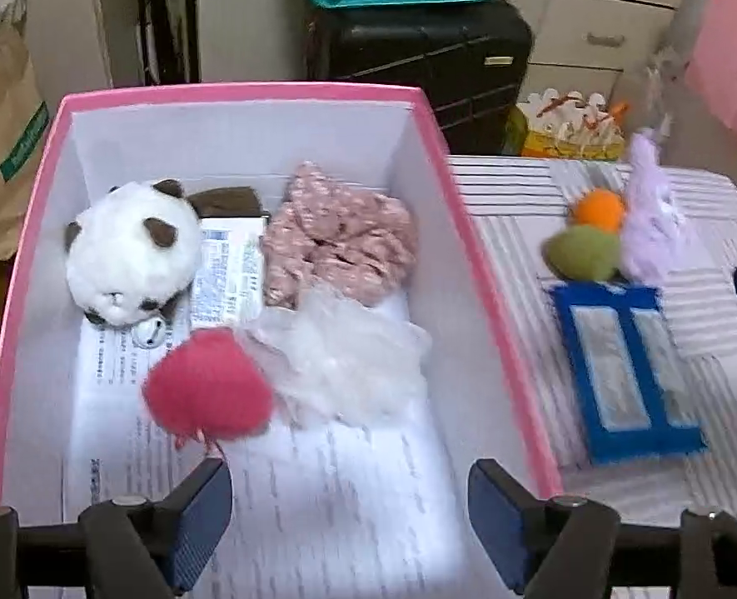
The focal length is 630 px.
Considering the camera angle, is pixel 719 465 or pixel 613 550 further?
pixel 719 465

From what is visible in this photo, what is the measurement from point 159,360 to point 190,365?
1.9cm

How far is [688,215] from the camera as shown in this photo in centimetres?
48.0

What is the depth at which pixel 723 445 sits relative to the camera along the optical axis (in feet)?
1.14

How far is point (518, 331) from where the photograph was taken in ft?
1.24

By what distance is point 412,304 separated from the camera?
35.2 centimetres

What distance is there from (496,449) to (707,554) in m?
0.17

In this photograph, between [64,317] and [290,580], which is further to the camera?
[64,317]

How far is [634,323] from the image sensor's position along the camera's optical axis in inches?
14.81

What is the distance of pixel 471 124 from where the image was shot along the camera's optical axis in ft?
3.31

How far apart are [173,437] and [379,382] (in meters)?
0.11

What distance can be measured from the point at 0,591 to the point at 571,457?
31.6cm

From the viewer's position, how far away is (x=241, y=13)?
96.4cm

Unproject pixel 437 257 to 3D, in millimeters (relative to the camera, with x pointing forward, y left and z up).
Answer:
(310, -35, 21)

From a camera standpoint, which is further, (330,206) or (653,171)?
(653,171)

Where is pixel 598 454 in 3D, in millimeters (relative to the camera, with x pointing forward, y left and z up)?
(319, -127, -84)

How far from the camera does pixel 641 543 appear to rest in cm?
9.2
